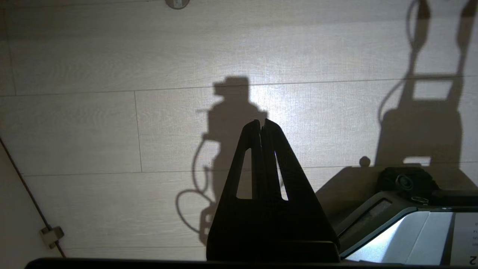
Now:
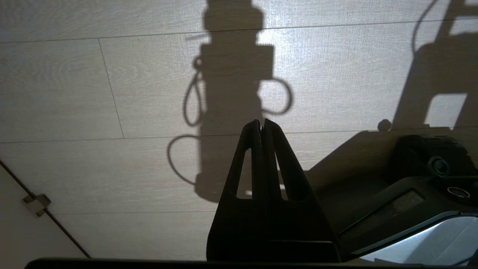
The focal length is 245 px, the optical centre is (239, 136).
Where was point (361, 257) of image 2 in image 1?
[347, 258]
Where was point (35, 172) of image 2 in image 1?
[57, 203]
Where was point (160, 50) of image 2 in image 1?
[180, 100]
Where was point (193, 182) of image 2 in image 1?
[199, 215]
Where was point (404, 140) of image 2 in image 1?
[383, 174]
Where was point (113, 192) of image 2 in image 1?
[124, 225]
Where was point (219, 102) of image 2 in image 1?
[225, 141]
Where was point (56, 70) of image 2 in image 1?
[96, 114]
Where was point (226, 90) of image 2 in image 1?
[231, 131]
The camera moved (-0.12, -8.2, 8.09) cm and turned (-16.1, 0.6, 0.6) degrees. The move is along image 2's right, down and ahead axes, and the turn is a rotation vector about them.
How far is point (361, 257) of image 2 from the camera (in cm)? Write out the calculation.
Same point in image 1: (347, 258)
Lens distortion: small
With the camera's turn undone = (347, 258) rotated by (16.1, -0.6, -0.6) degrees = (335, 180)
Disparity in y = 180 - 257 = -77 px
Pixels from centre = 180 - 136 = 44 px
Depth = (focal length * move down - pixels from centre * move ahead) / disparity = (245 * (-8.2) - 44 * 8.09) / (-77) = (-2009 - 355.96) / (-77) = -2364.96 / (-77) = 30.7 cm
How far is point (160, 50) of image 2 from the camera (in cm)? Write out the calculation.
Same point in image 1: (180, 100)
Lens distortion: small
With the camera's turn undone = (180, 100) rotated by (16.1, -0.6, -0.6) degrees = (171, 25)
Disparity in y = 25 - 50 = -25 px
Pixels from centre = 25 - 136 = -111 px
Depth = (focal length * move down - pixels from centre * move ahead) / disparity = (245 * (-8.2) - (-111) * 8.09) / (-25) = (-2009 - (-897.99)) / (-25) = -1111.01 / (-25) = 44.4 cm
